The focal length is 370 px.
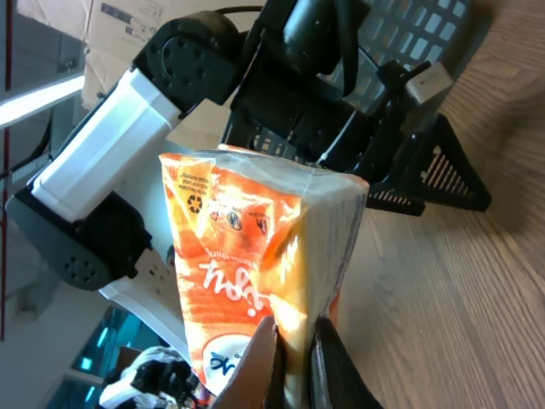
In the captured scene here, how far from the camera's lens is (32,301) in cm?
477.5

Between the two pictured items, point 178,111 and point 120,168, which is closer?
point 178,111

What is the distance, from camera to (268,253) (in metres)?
0.09

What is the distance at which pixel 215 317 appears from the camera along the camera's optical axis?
0.12 m

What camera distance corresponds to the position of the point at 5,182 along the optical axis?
385.7cm

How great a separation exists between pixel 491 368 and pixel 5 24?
4077mm

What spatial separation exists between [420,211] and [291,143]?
0.546 feet

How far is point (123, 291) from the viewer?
431 mm

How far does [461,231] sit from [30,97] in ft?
12.87

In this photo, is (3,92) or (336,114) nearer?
(336,114)

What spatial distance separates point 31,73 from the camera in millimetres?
3569

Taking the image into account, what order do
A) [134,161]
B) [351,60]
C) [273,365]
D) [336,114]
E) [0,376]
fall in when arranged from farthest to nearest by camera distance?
[0,376], [134,161], [336,114], [351,60], [273,365]

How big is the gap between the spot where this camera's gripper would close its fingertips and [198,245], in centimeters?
3.9

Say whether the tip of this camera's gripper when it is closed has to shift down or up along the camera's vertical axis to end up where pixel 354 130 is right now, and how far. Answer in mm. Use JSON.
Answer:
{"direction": "up", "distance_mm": 94}

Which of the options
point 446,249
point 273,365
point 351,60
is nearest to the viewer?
point 273,365

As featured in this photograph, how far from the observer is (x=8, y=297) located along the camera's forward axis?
4.61 m

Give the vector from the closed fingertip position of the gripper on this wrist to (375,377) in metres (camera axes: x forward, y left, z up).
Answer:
(0.328, -0.114, -0.168)

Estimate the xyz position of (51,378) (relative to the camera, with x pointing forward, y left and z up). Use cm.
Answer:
(447.6, 258.3, -204.6)

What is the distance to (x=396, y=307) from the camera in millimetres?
433

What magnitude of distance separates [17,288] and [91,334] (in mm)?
1040

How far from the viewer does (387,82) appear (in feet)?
1.02

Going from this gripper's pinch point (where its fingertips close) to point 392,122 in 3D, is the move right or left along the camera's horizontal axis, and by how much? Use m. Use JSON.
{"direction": "right", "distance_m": 0.085}

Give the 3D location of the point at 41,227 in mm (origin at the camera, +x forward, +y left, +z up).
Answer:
(374, 225, -23)

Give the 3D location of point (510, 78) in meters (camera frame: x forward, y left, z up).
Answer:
(0.382, -0.260, 0.137)

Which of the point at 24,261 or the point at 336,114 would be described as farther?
the point at 24,261

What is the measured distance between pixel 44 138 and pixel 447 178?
14.790 ft

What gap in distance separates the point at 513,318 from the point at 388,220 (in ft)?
0.96
